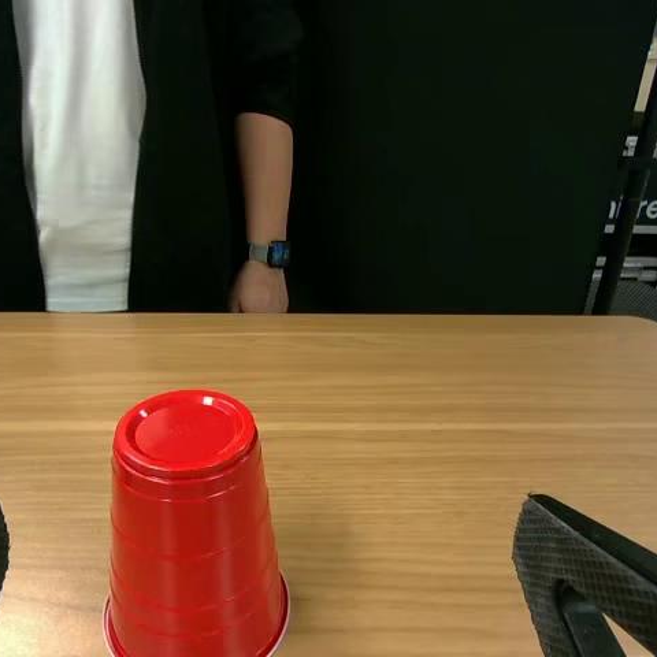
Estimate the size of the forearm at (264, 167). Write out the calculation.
Actual size ≈ 15.7 cm
Opposite edges: (264, 115), (264, 242)
Apparent size = 242 − 115 = 127 px
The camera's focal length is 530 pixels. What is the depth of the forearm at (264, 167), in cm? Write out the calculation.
Depth = focal length × actual size / apparent size = 530 × 15.7 / 127 = 65.5 cm
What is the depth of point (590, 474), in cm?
37.4
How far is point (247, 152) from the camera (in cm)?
67.1
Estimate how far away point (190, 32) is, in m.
0.589
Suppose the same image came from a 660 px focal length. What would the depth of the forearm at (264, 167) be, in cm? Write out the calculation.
Depth = focal length × actual size / apparent size = 660 × 15.7 / 127 = 81.6 cm
